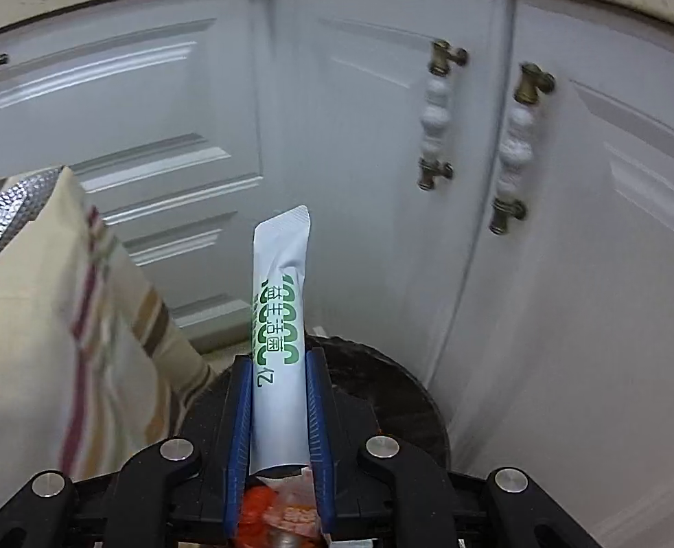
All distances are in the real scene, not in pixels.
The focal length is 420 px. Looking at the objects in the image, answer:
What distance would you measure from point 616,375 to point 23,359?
35.3cm

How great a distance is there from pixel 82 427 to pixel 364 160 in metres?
0.365

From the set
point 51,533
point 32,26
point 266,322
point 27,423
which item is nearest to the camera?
point 51,533

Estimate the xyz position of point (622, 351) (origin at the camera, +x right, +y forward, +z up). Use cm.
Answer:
(18.7, 22.3, -5.0)

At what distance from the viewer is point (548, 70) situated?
0.706 feet

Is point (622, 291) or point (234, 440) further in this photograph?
point (622, 291)

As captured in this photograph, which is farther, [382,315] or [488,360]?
[382,315]

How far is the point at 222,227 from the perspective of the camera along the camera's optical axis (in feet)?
2.219

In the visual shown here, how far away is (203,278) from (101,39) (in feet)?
1.439

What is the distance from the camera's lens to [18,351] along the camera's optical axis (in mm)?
169

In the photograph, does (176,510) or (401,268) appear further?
(401,268)

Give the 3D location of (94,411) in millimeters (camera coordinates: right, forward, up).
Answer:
(-139, 207, -82)

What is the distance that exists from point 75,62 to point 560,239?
554 mm

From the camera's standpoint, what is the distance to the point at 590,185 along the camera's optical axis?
21.9cm

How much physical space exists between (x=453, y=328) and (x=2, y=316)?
0.366 meters

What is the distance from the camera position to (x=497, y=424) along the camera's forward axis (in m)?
0.363

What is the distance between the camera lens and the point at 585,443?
265 millimetres

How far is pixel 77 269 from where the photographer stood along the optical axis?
249 millimetres

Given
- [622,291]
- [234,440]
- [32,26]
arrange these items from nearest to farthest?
[234,440] < [622,291] < [32,26]

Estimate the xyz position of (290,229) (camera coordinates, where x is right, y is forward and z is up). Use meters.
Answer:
(-0.017, 0.158, 0.017)

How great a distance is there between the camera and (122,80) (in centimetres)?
45.5

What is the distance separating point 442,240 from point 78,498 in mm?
343

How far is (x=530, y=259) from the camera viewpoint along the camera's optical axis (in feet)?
0.930
